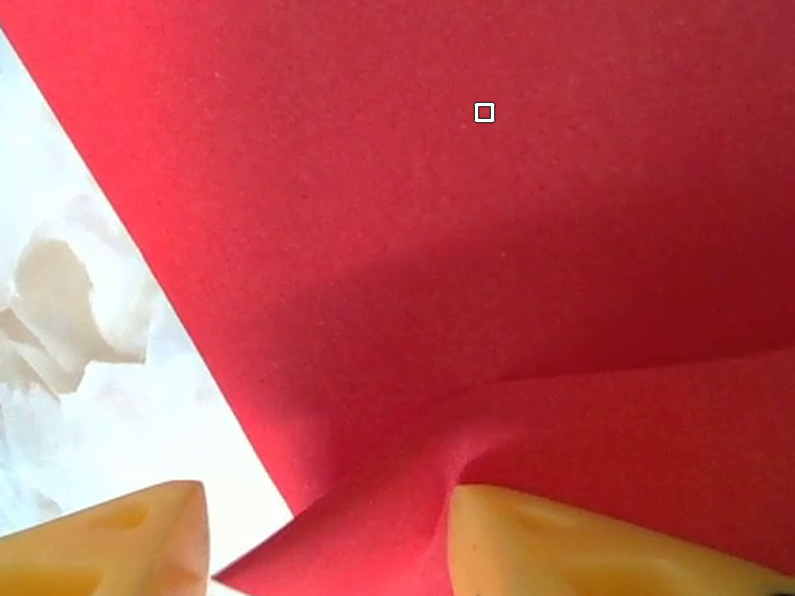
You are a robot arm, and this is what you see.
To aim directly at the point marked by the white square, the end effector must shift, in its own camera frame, up.
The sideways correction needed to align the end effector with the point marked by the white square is 13 mm right.
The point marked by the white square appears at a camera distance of 69 mm.
